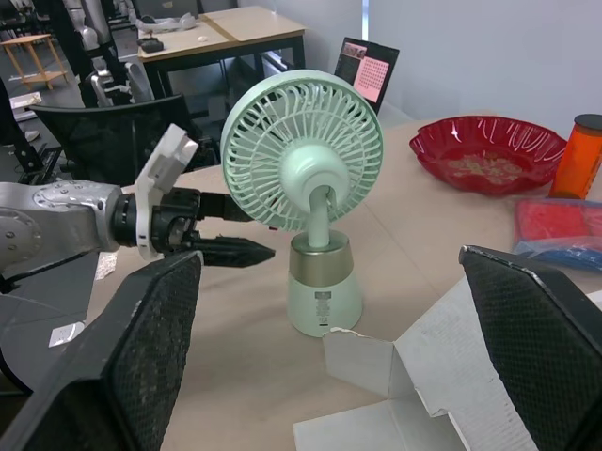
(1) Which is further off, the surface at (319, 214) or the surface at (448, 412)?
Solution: The surface at (319, 214)
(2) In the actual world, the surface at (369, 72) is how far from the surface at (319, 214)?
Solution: About 91.6 cm
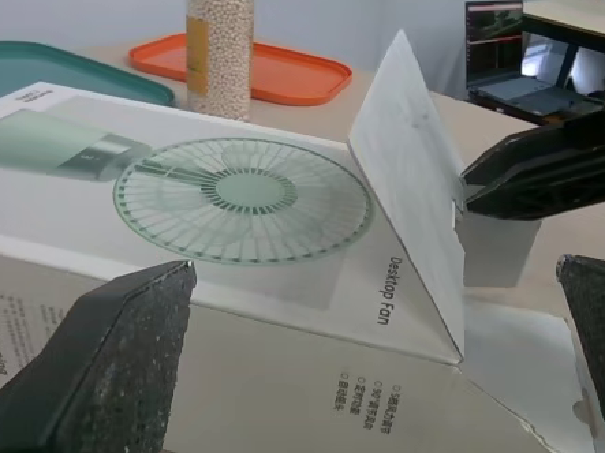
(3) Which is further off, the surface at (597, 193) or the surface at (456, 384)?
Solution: The surface at (597, 193)
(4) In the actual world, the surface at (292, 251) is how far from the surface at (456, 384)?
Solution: About 7.4 cm
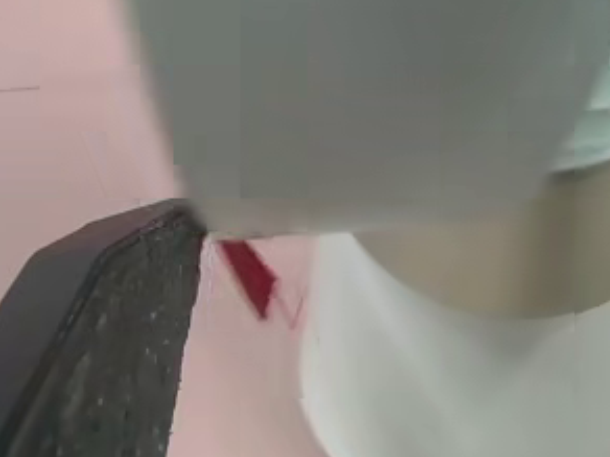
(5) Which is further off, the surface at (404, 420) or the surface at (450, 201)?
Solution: The surface at (404, 420)
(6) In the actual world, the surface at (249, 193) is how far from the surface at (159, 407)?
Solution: About 2.6 cm
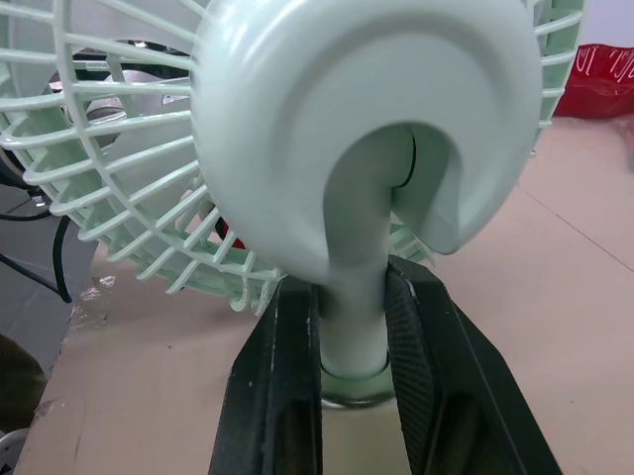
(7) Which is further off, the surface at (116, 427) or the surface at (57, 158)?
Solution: The surface at (116, 427)
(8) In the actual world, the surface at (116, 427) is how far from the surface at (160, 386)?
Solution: About 2.8 cm
